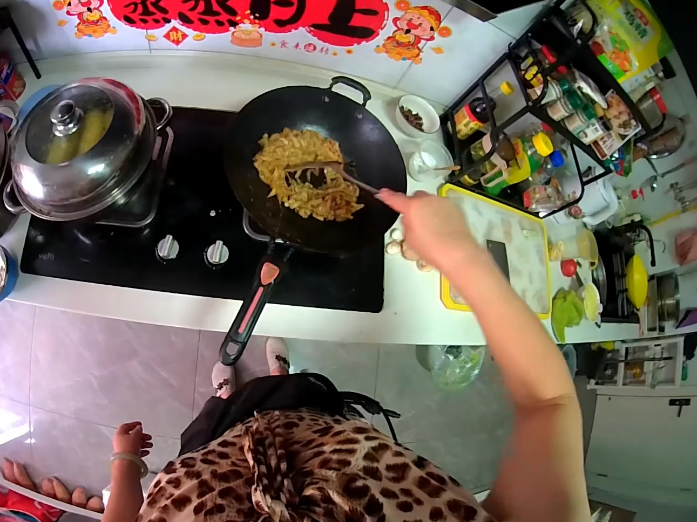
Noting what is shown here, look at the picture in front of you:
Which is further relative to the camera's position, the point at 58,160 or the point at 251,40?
the point at 251,40

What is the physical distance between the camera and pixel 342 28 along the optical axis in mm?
575

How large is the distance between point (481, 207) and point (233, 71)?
0.705 m

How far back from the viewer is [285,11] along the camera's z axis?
52.0 centimetres

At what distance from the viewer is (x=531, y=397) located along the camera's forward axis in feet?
1.011

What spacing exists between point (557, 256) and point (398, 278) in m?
0.643

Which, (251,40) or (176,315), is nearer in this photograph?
(176,315)

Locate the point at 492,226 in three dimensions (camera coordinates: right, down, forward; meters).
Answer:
(0.393, -0.094, 0.831)

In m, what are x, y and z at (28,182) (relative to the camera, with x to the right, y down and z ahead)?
(-0.467, -0.132, 0.312)

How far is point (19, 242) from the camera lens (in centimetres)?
40.3

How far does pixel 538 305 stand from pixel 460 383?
1.069ft

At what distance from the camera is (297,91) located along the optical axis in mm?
571

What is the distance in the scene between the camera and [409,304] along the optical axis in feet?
2.251

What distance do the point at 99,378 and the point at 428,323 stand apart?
3.996ft

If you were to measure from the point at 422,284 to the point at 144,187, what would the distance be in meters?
0.601

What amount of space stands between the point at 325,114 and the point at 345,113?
38 millimetres

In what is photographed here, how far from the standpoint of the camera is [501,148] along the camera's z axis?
71.3 centimetres

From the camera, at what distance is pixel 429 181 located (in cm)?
78.1

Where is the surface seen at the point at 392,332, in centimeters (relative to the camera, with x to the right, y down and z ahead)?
(9.4, 14.4, 66.8)

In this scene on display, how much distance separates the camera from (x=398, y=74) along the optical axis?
0.712 meters
